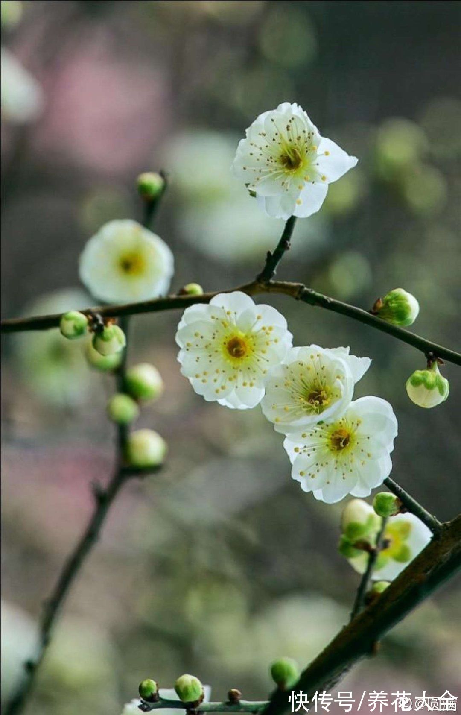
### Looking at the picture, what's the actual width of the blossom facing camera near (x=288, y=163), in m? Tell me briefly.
0.024 m, roughly.

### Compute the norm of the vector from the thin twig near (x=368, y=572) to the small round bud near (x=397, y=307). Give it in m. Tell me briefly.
Straight line: 0.057 m.

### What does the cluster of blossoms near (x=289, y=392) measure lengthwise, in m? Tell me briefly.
It measures roughly 0.057 m.

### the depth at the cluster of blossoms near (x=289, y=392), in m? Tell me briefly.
About 0.260 m.

